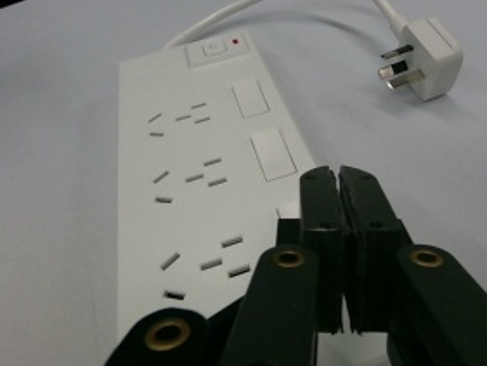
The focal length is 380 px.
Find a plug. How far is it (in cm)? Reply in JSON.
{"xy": [430, 51], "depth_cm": 19.2}
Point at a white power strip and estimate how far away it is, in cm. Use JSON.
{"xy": [214, 155], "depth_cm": 17.0}
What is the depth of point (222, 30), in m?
0.300
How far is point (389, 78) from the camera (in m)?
0.215
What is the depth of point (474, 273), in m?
0.146
